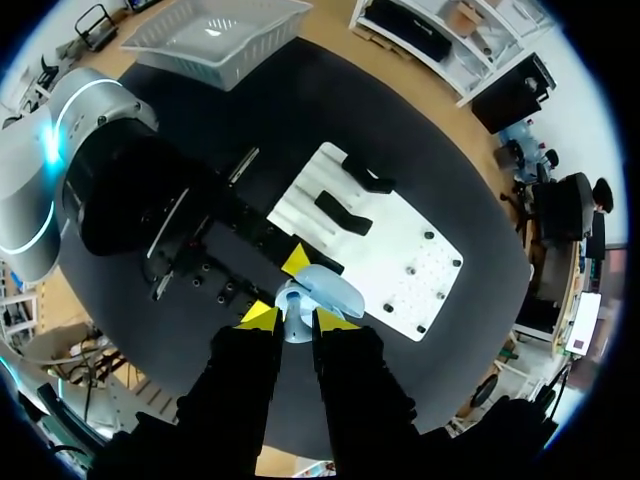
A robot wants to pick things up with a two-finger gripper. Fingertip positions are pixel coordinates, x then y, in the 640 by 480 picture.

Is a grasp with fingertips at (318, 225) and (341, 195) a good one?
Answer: Yes

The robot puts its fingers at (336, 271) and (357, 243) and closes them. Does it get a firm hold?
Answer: No

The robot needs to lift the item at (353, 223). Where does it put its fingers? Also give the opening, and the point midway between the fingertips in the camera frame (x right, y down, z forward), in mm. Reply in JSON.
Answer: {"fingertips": [[328, 229], [347, 201]], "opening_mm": 43, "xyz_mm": [39, -22, 254]}

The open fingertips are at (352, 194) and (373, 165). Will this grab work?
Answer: Yes

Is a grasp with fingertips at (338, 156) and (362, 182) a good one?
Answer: No

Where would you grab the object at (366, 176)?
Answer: [[355, 191], [369, 166]]

